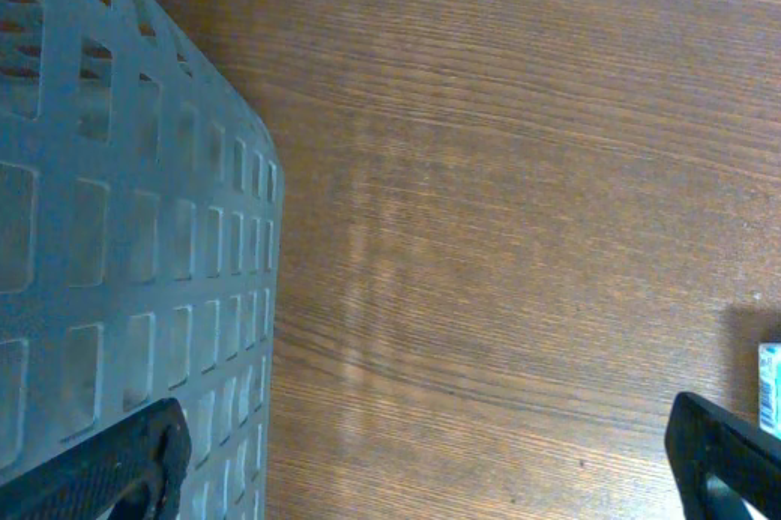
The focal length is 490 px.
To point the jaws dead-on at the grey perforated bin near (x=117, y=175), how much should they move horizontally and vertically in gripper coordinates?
8.5 centimeters left; 3.3 centimeters up
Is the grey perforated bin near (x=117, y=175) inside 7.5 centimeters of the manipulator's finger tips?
no
